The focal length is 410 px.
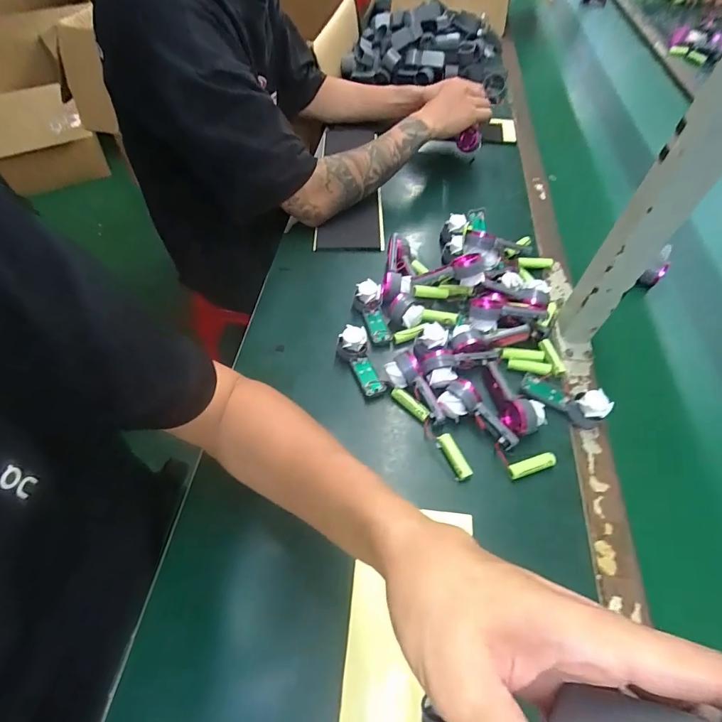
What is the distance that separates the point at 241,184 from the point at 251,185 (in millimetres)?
20

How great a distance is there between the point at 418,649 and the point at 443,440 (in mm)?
278

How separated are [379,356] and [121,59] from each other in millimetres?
508

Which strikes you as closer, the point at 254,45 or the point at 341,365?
the point at 341,365

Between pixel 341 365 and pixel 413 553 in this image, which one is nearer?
pixel 413 553

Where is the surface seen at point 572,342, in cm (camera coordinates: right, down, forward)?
(27.2, -2.4, 52.7)

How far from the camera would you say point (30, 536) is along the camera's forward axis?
0.814ft

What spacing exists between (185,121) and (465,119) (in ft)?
1.473

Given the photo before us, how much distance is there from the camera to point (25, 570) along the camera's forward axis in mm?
251

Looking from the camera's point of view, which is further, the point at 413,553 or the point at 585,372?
the point at 585,372

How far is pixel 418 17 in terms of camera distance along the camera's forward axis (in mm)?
1006

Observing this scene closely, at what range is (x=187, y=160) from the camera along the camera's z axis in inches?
24.35

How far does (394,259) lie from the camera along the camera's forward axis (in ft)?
1.829

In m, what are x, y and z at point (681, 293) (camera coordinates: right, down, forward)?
(0.456, -0.095, 0.583)

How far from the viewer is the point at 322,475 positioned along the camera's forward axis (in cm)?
26.2

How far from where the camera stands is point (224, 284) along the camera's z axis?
94.5 centimetres

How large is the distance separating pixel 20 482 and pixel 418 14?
4.072 ft

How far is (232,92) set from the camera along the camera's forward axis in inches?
20.37

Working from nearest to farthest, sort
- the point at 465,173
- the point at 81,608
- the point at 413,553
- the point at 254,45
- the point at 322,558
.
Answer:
the point at 413,553 < the point at 81,608 < the point at 322,558 < the point at 254,45 < the point at 465,173

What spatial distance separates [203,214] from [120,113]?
0.183 metres

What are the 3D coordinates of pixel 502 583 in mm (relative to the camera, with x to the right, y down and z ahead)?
(61, 96, 177)

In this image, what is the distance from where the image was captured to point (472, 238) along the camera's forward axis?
54.0cm

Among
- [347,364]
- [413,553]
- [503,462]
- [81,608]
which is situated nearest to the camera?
[413,553]
